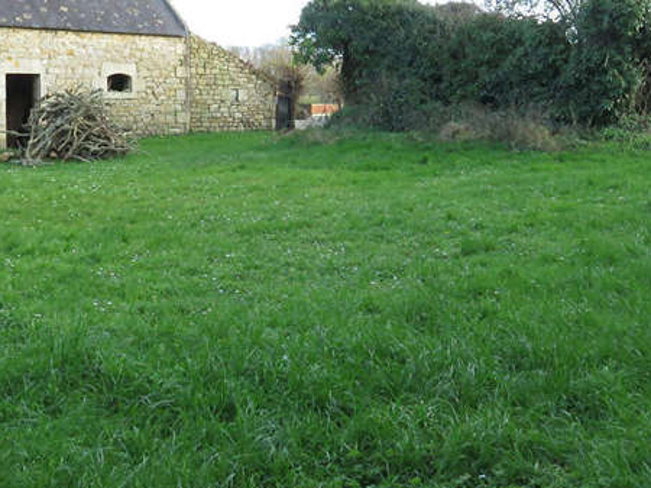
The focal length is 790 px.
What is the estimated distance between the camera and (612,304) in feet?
17.8

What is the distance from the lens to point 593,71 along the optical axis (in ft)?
49.6

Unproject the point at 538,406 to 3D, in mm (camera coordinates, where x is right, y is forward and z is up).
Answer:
(1023, 4038, -769)

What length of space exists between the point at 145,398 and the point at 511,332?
2.22m

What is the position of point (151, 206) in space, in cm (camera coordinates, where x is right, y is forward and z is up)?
(-217, 962, 48)

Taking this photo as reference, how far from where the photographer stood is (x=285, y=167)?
536 inches

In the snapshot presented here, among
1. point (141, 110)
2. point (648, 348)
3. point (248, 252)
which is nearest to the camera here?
point (648, 348)

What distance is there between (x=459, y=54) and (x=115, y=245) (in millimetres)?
11817

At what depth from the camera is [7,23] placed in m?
18.8

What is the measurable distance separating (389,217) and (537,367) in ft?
13.7

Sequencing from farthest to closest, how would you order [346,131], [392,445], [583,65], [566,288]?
1. [346,131]
2. [583,65]
3. [566,288]
4. [392,445]

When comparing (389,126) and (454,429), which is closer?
(454,429)

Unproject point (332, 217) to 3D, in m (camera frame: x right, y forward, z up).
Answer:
(0.05, 8.64, 0.31)

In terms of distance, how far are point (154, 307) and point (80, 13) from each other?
17.2 meters

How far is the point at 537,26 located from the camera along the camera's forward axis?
15.9m

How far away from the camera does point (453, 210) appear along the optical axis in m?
8.85

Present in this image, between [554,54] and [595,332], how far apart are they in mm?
11986

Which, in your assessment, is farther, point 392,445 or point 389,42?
point 389,42

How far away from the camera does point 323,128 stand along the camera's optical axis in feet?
60.4

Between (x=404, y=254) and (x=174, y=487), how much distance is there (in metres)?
4.07

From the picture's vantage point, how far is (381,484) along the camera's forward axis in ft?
11.2

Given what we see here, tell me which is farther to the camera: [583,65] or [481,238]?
[583,65]

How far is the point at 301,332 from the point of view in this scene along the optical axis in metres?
4.93
